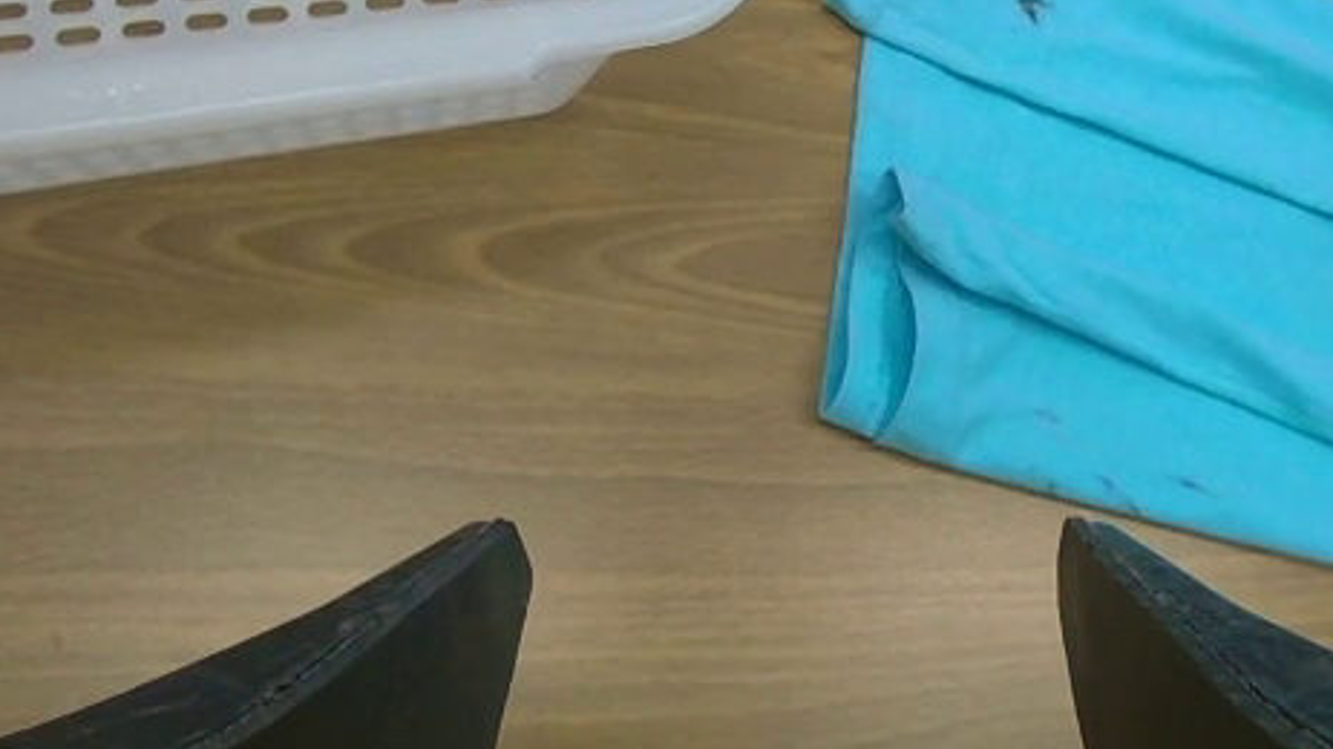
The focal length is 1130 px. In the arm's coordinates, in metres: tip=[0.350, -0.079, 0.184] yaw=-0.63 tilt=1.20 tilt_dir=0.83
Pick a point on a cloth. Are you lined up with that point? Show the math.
Cloth: at (1219, 254)
Spot straight below the gripper: (652, 662)
Offset right in the picture ≈ 0.187 m
Offset up in the picture ≈ 0.139 m
Picture right, in the arm's axes = (cos(yaw), sin(yaw)) = (cos(-0.63), sin(-0.63)) = (0.808, -0.589)
Picture up, in the arm's axes = (-sin(yaw), cos(yaw)) = (0.589, 0.808)
Move = offset right · picture right + offset up · picture up = 0.187 · (0.808, -0.589) + 0.139 · (0.589, 0.808) = (0.233, 0.002) m
Goal = tip + move = (0.350, -0.079) + (0.233, 0.002) = (0.583, -0.077) m
Distance to move = √(0.233² + 0.002²) = 0.233 m
Lined up (within 0.02 m)? 0.233 ≥ 0.02, so no
